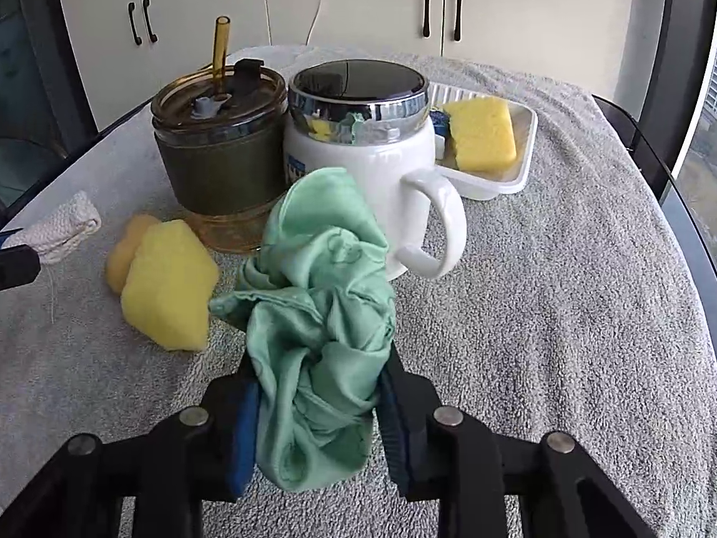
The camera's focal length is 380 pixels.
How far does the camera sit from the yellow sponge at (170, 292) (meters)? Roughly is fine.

0.19

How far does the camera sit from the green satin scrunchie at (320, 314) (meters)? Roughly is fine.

0.10

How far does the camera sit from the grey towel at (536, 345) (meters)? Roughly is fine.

0.20

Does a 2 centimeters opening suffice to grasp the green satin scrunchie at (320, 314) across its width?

No.

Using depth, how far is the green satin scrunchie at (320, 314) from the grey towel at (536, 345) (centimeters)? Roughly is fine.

16

